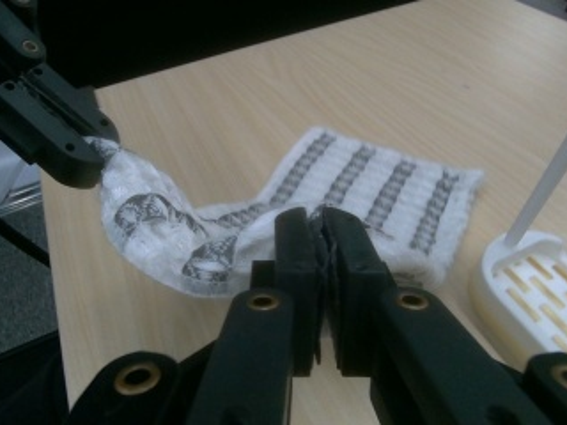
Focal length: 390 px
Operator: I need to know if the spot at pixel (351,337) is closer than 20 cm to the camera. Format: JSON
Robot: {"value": true}
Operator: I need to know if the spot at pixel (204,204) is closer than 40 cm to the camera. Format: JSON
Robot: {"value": true}
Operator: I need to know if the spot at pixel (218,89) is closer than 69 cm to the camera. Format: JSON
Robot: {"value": true}
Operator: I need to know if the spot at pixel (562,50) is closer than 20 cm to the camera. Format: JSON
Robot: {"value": false}
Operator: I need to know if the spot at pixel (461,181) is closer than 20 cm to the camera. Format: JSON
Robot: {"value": false}
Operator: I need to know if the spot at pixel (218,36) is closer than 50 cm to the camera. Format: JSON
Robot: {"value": false}
